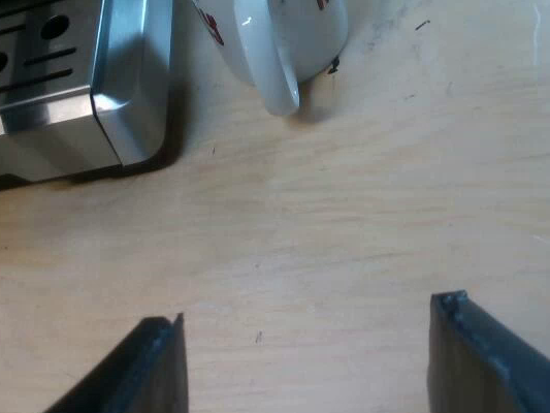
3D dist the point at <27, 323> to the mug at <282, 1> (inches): 8.5
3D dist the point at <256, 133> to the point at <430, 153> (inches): 4.0
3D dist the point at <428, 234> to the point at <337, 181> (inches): 2.3
